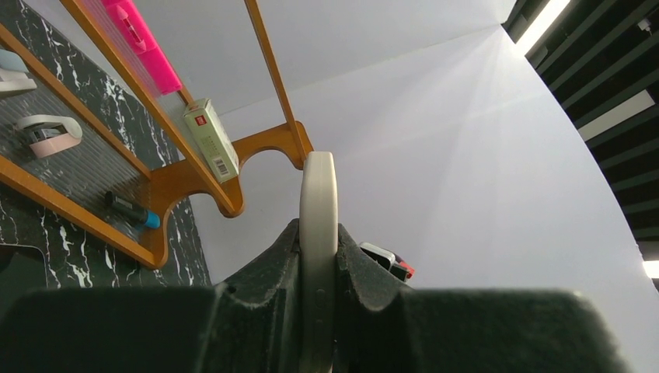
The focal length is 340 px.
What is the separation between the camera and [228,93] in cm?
83.1

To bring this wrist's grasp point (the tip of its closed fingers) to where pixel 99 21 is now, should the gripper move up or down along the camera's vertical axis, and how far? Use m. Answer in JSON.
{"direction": "up", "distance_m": 0.167}

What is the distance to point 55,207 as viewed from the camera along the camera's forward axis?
0.349 meters

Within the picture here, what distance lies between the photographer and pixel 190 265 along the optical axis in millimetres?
678

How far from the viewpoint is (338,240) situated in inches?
4.67

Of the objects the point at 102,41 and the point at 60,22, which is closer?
the point at 102,41

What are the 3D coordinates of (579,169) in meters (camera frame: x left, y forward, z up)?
(-0.628, 0.814, 0.051)

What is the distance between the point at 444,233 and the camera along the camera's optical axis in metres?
0.791

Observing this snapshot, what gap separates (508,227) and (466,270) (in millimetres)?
147

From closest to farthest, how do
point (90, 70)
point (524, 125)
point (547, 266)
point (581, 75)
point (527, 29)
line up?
point (90, 70) < point (547, 266) < point (524, 125) < point (581, 75) < point (527, 29)

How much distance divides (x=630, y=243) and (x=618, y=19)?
2.040 metres

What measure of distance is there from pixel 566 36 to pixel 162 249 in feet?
9.583

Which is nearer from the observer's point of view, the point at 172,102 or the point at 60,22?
the point at 172,102

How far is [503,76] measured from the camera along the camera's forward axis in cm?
88.8

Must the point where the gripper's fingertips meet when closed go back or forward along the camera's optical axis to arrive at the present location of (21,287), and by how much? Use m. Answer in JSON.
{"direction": "forward", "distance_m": 0.144}

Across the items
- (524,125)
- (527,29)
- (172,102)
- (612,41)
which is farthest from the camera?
(527,29)

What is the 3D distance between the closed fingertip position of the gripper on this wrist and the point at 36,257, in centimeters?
32.8

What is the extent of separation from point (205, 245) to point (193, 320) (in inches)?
32.41

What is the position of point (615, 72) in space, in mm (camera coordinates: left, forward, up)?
(-1819, 2064, 728)

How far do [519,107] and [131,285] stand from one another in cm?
93.7

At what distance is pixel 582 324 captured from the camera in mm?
32

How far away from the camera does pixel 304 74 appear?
2.835 ft

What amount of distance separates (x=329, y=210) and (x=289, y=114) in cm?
38.5

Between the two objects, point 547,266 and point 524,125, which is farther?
point 524,125

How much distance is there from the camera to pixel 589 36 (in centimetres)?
219.8

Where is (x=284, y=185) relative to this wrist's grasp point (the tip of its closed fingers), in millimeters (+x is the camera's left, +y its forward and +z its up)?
(94, 694, 29)

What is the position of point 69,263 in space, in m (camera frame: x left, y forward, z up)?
(0.281, 0.367, -0.082)
